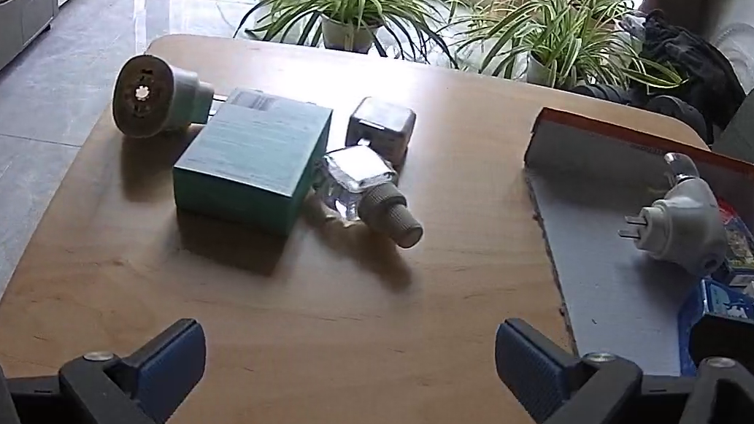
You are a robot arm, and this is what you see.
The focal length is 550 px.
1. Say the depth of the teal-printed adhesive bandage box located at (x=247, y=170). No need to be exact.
Roughly 28 centimetres
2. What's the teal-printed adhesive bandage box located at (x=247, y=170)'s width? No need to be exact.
Roughly 7 centimetres
